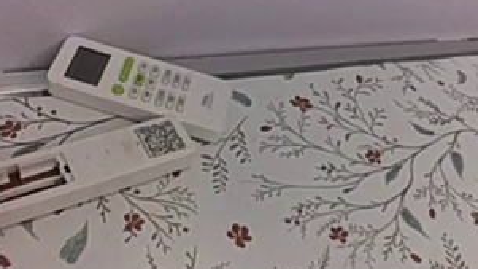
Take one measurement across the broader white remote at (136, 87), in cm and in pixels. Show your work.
True size: about 13.6 cm
Edges: (54, 62), (226, 114)
Apparent size = sqrt((226 - 54)^2 + (114 - 62)^2) = 180 px
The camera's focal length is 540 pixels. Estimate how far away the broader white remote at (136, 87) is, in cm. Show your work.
Distance from the camera = focal length * true size / apparent size = 540 * 13.6 / 180 = 40.8 cm
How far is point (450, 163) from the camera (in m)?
0.47
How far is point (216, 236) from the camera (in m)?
0.34
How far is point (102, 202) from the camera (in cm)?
32.8
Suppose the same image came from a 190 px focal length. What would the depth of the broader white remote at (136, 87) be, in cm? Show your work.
Distance from the camera = focal length * true size / apparent size = 190 * 13.6 / 180 = 14.4 cm
